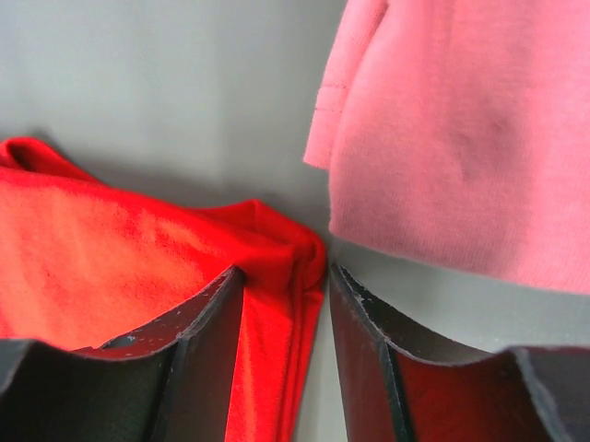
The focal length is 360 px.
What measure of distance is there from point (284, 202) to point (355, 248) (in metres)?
0.03

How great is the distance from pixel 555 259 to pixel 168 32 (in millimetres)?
156

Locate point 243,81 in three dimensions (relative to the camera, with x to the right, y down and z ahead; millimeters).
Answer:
(-20, -56, 141)

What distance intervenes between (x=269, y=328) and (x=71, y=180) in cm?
11.8

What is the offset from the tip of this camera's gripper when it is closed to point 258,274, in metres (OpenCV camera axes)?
(-0.011, 0.000, -0.004)

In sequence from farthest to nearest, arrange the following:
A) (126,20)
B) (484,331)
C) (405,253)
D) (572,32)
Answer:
(126,20) > (484,331) > (405,253) > (572,32)

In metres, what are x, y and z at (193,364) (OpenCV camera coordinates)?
(-0.020, 0.028, 0.072)

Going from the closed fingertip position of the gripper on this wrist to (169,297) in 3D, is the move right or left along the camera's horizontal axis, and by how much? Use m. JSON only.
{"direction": "left", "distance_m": 0.053}

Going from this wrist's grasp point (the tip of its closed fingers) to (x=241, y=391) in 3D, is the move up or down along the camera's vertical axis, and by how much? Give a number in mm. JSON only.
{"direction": "down", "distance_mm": 57}

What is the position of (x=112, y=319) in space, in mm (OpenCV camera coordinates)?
(-90, 47, 177)

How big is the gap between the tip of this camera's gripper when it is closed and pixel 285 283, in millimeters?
5

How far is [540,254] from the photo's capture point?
76 mm

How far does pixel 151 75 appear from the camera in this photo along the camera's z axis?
0.514 feet

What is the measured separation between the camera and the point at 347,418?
0.346 feet

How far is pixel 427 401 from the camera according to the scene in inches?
1.99

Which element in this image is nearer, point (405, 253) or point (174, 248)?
point (405, 253)

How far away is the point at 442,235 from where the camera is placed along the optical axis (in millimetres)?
82

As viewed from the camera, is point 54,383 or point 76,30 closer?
point 54,383

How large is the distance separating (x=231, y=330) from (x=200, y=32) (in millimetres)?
115

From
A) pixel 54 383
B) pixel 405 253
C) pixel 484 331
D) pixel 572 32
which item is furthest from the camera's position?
pixel 484 331

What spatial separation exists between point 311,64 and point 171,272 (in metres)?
0.10

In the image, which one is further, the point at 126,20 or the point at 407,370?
the point at 126,20

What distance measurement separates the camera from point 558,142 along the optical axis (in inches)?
2.67

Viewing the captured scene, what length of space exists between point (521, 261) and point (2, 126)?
26.0 cm

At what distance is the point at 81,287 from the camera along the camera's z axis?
181 millimetres

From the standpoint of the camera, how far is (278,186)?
0.15m

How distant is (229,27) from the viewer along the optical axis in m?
0.14
